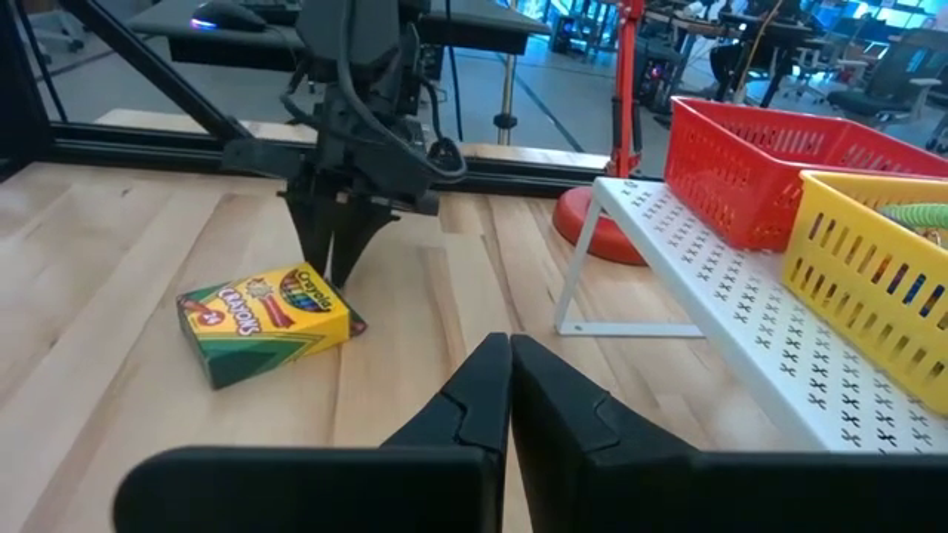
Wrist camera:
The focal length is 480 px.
the yellow basket at x=864, y=268 or the yellow-and-green crayon box at x=264, y=319 in front - The yellow basket
grip width for the yellow-and-green crayon box at x=264, y=319 - 98 millimeters
distance from the yellow basket at x=864, y=268 to the yellow-and-green crayon box at x=264, y=319 - 334 millimeters
